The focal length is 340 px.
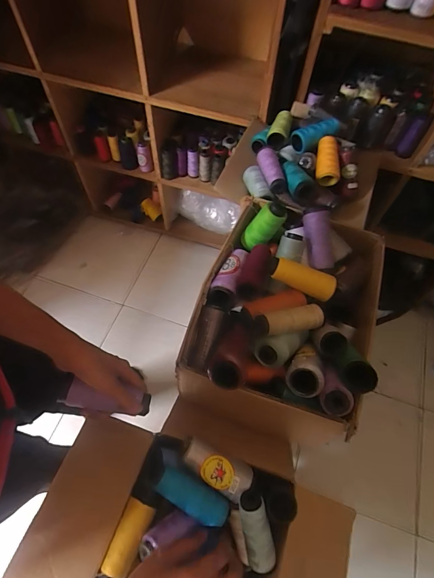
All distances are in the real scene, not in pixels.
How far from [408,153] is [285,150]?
1.205 feet

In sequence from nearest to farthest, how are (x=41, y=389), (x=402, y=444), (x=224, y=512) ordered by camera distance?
(x=224, y=512) → (x=41, y=389) → (x=402, y=444)

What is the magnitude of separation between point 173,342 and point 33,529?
881 millimetres

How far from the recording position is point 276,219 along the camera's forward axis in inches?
23.80

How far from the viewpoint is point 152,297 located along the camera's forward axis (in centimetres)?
140.7

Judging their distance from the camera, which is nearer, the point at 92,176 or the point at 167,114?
the point at 167,114

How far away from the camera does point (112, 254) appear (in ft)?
4.87

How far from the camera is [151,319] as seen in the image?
1.37 m

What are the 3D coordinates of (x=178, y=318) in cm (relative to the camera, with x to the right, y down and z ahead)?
(-14.9, 11.5, 134.4)

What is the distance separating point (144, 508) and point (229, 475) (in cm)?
12.5

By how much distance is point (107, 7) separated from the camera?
3.132 ft

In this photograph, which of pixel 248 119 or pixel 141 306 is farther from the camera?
pixel 141 306

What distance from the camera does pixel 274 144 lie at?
2.646 ft

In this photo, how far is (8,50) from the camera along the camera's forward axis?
94.8 cm

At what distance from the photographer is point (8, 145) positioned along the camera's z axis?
1.37m

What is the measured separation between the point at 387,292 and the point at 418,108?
2.273ft

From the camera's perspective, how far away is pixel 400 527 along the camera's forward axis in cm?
101.1

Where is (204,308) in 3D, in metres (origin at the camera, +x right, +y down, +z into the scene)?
(-0.021, 0.032, 0.566)

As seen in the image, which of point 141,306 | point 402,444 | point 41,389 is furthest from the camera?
point 141,306

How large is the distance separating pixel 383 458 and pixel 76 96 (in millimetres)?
1524

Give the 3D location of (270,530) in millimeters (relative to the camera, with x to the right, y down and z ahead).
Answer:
(71, 321, 457)

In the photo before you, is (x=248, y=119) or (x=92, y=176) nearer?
(x=248, y=119)

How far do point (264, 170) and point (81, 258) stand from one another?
0.97 metres
